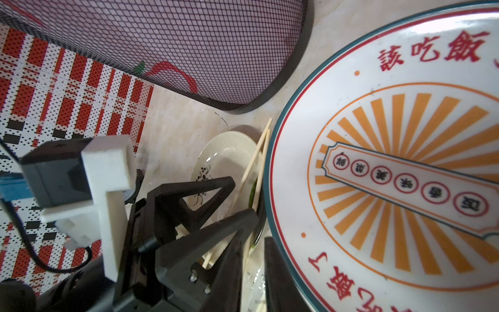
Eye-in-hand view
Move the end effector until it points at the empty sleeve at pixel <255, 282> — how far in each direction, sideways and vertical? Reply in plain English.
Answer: 0.3 centimeters right and 10.8 centimeters down should do it.
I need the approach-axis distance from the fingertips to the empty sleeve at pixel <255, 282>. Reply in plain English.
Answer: 4.6 centimeters or so.
